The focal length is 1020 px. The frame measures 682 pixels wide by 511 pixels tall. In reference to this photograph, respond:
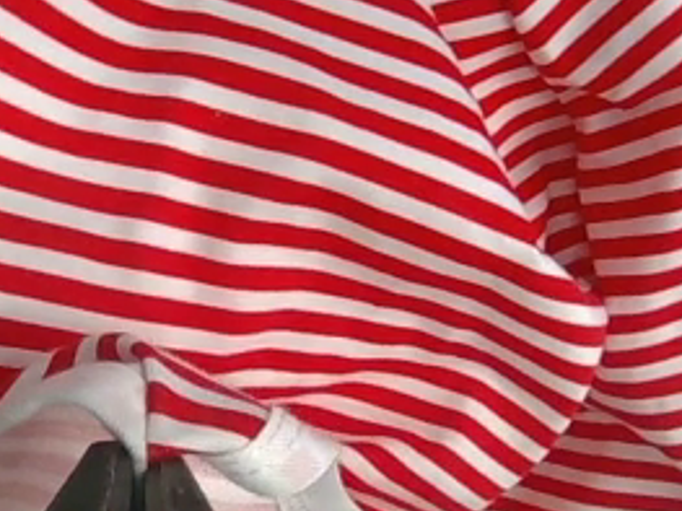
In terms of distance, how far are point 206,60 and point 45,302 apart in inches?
2.17

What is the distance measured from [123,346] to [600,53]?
12.6 centimetres

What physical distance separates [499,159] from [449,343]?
0.136ft

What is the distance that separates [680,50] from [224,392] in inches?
4.92

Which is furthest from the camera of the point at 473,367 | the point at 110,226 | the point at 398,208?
the point at 473,367

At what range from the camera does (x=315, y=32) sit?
20.5 centimetres

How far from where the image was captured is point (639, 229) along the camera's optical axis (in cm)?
24.8

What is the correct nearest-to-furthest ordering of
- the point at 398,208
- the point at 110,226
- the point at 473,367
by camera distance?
the point at 110,226, the point at 398,208, the point at 473,367

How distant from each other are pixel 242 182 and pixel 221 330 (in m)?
0.030

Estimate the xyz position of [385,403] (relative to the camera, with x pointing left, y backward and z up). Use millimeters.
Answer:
(-9, -232, -33)

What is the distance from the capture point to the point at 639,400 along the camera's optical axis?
0.257 meters

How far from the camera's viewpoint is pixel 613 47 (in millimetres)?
240

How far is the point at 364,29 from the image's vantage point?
0.208m

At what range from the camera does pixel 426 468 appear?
238 millimetres

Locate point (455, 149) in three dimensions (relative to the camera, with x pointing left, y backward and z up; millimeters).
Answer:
(-22, -218, 21)

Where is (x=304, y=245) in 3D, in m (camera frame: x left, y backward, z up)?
(0.008, -0.213, 0.002)

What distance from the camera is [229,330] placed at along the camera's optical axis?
0.683 feet

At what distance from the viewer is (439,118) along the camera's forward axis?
8.49 inches

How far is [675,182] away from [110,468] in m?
0.162

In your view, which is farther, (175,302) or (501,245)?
(501,245)

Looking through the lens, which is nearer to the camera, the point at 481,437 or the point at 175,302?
the point at 175,302

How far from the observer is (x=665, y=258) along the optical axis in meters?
0.247
